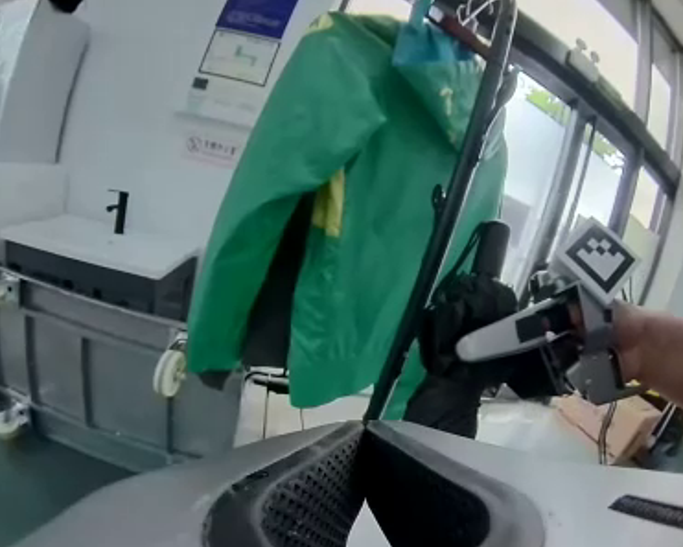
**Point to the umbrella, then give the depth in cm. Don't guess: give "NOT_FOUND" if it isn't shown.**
(453,315), 23.1 cm

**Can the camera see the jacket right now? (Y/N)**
Y

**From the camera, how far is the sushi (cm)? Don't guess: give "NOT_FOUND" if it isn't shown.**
NOT_FOUND

